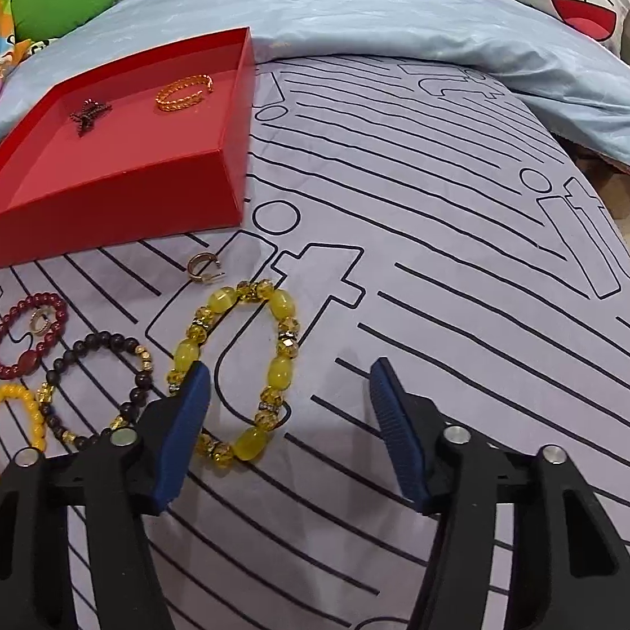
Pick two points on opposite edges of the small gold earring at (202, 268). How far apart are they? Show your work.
Real size: about 1.8 cm
Opposite edges: (187, 274), (220, 262)
Size in the image = sqrt((220 - 187)^2 + (274 - 262)^2) = 35 px
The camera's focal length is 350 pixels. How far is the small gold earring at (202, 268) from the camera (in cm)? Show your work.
Distance = focal length * real size / size in the image = 350 * 1.8 / 35 = 18.0 cm
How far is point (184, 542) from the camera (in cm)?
10.5
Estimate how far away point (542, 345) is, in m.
0.129
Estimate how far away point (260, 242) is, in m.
0.179
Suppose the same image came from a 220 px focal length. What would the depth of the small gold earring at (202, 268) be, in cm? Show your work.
Distance = focal length * real size / size in the image = 220 * 1.8 / 35 = 11.3 cm
